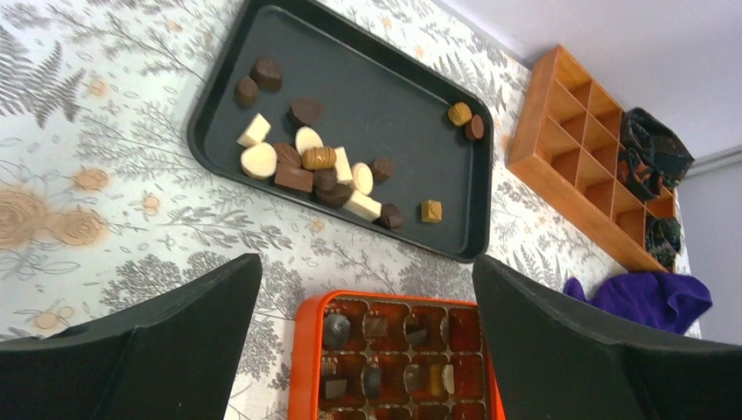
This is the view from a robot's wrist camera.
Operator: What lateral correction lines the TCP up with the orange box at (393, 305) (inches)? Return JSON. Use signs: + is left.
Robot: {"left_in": -0.8}
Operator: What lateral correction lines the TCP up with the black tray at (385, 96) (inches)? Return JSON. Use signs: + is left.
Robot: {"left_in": -0.7}
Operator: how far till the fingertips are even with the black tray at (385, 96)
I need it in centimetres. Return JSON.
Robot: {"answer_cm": 32.8}
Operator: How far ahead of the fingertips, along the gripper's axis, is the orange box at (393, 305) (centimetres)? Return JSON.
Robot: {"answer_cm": 8.0}
